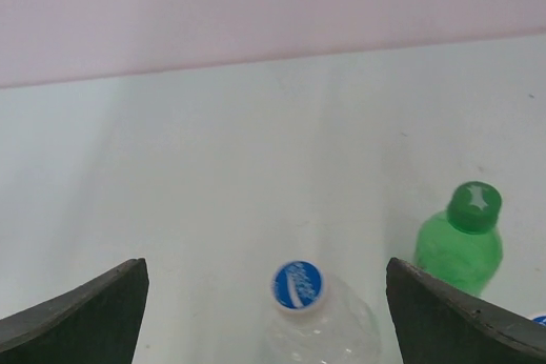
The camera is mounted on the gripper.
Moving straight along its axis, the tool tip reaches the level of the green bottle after 3.4 in.
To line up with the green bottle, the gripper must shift right.
